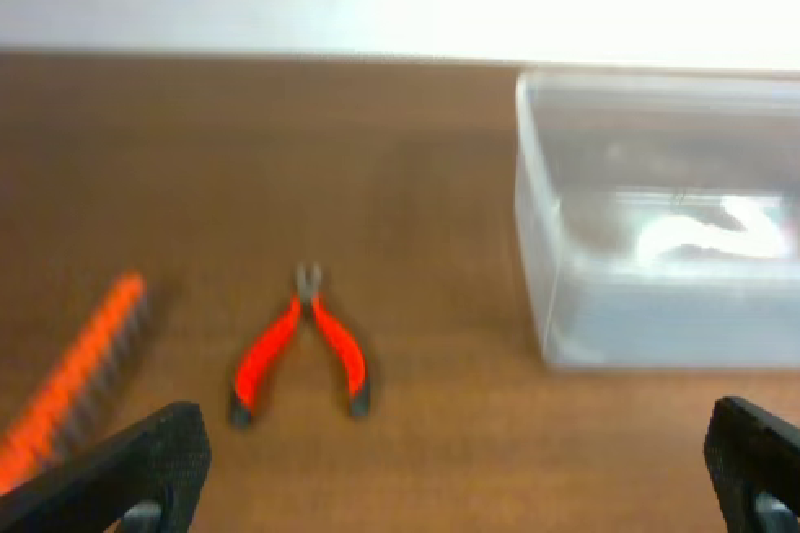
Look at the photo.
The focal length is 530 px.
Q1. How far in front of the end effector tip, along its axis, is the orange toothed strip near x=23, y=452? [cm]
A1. Roughly 9.3 centimeters.

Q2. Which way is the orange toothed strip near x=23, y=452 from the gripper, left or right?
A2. Left.

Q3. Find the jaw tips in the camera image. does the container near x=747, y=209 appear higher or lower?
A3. Higher.

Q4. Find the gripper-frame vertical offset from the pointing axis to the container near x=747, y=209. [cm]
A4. 9.2 centimeters down.

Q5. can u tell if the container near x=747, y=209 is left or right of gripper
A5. Right.

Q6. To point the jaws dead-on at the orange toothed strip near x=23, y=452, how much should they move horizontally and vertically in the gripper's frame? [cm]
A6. 19.0 centimeters to the left; 11.1 centimeters down.

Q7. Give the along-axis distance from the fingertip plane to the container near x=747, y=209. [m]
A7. Roughly 0.322 meters.

